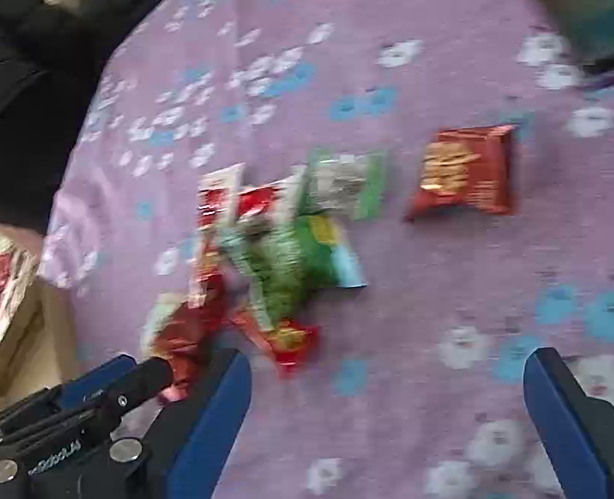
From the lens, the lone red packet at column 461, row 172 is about 183 millimetres away.
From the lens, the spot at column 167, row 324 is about 284 millimetres away.
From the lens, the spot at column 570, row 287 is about 160 millimetres away.
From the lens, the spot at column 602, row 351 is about 142 millimetres away.
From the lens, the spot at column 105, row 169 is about 528 millimetres away.
